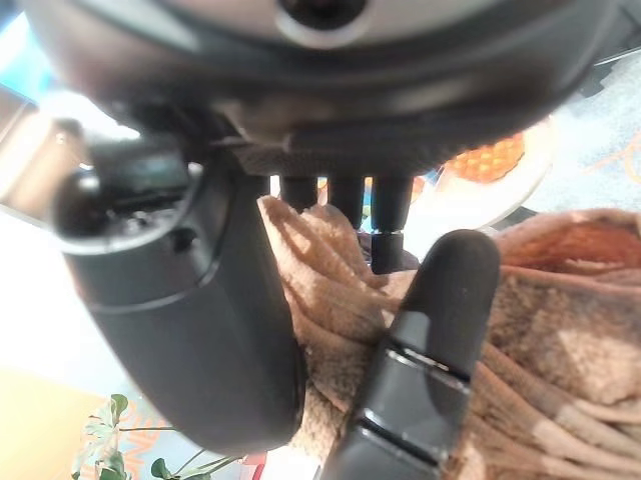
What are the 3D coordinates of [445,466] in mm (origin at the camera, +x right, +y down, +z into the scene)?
(27, 48, 66)

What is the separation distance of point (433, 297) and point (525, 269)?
0.037 m

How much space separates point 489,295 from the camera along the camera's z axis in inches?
2.88

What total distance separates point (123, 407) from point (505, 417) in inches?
39.30

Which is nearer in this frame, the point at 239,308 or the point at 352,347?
the point at 239,308

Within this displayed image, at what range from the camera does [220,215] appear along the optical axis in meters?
0.051

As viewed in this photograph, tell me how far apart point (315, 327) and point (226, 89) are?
6.1cm

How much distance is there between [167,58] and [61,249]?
3.3 centimetres

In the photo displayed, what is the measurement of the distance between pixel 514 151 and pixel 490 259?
366 mm

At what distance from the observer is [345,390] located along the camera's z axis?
0.082m

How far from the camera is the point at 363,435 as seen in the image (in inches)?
2.45

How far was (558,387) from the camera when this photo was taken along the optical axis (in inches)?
3.12

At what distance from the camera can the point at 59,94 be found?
0.051 m

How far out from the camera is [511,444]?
0.080m

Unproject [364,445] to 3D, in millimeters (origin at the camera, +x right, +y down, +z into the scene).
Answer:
(9, 40, 61)

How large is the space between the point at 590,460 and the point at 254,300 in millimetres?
98

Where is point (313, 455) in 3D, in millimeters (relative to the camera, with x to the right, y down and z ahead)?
(-2, 60, 88)

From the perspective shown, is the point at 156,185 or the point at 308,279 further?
the point at 308,279

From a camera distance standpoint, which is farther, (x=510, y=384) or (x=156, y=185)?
(x=510, y=384)

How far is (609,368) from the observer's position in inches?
3.00

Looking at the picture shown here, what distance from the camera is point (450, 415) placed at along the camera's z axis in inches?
2.43
